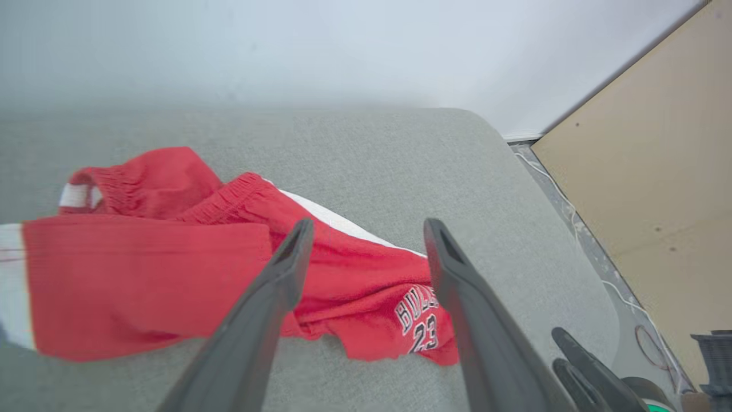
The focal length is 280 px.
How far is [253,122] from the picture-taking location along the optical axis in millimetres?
330

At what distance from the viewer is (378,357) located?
0.664 ft

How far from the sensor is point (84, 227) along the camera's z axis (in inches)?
6.00

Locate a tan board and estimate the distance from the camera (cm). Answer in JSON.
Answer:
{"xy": [658, 200], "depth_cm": 86.5}

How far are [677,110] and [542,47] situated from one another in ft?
1.77

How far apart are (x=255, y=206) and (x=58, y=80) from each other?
0.33 m

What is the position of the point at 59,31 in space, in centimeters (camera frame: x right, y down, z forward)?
(-32.0, -17.4, 27.3)

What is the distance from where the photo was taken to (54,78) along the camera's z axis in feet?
1.00

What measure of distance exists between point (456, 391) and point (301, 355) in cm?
14.5

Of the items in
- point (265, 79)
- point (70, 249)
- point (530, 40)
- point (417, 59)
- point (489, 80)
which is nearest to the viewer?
point (70, 249)

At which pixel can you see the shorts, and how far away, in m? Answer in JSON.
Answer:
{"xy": [172, 274], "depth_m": 0.165}

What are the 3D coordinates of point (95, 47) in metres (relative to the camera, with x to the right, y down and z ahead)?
(-0.305, -0.168, 0.302)

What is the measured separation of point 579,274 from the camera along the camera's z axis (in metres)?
0.43

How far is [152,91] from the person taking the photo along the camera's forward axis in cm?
37.6

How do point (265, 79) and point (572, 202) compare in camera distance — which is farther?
point (572, 202)

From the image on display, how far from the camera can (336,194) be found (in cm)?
30.5

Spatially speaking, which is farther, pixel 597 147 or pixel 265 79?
pixel 597 147

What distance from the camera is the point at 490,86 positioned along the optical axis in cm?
74.0

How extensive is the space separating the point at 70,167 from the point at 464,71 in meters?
0.68
